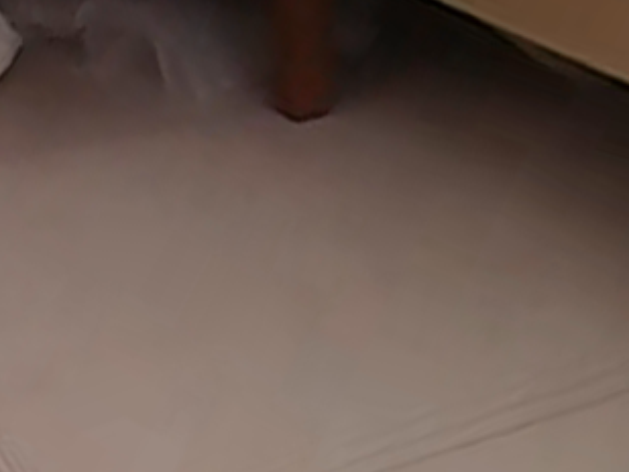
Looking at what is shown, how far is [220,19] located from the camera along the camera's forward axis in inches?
53.60

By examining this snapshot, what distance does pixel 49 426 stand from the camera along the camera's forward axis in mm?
900

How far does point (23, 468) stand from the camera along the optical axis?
84.6 cm

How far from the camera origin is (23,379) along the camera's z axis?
0.956 meters

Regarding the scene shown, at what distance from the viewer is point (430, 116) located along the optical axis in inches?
57.88

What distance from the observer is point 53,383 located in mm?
991
